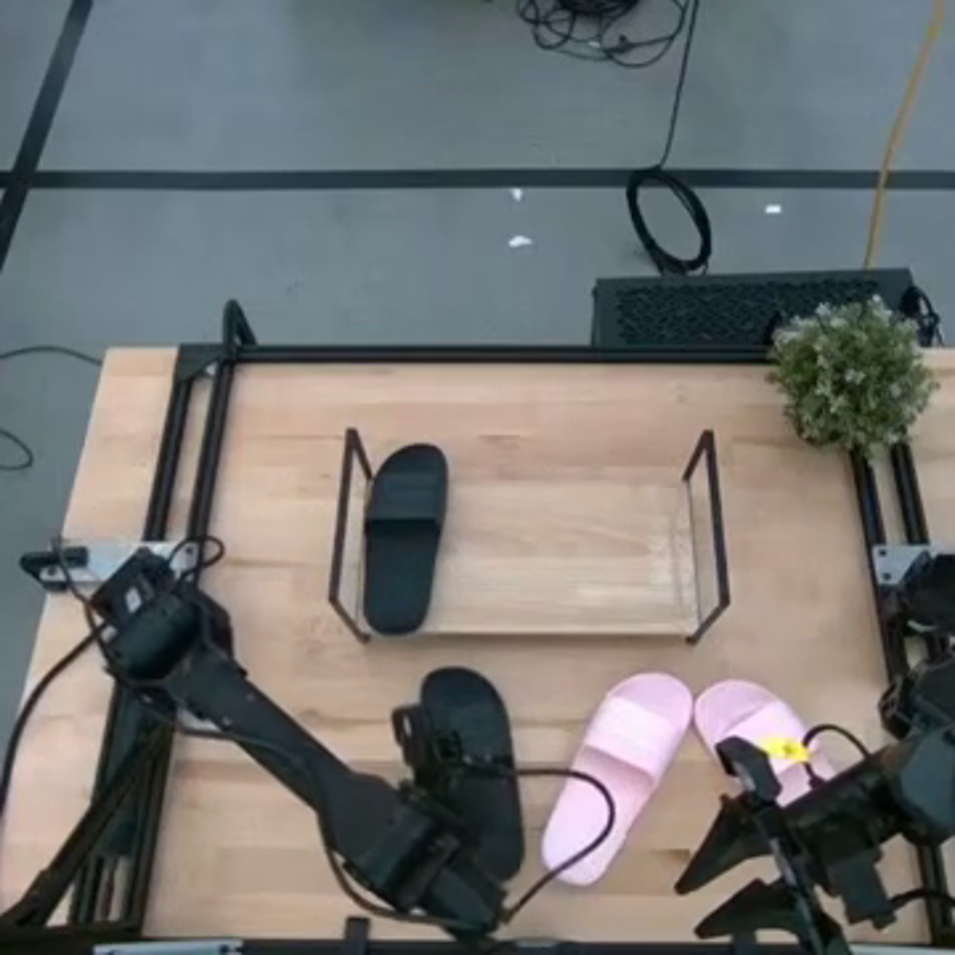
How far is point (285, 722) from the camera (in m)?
0.644
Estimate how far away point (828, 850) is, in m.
0.564
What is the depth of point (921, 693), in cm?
64.9
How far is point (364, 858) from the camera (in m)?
0.629
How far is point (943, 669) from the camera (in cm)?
64.9
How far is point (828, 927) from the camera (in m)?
0.609
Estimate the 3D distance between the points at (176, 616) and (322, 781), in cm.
18.1
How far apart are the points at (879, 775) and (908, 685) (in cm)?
9.6
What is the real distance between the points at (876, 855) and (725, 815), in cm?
10.8
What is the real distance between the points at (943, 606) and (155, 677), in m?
0.764
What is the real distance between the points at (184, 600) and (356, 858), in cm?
25.1
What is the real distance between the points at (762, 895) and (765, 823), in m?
0.069
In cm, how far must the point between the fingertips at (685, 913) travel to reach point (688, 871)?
2.9
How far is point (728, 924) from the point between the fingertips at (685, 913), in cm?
3.0
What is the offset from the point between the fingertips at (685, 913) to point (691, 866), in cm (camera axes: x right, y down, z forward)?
0.5, -3.0, 0.8
